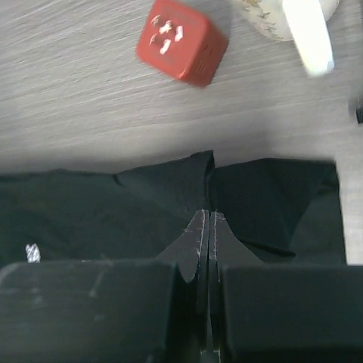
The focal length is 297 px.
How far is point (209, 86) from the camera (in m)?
0.306
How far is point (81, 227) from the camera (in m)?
0.392
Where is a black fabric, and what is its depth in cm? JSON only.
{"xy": [260, 196], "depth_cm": 29.5}
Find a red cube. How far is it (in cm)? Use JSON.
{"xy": [183, 41], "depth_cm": 24.4}
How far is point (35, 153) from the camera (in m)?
0.414
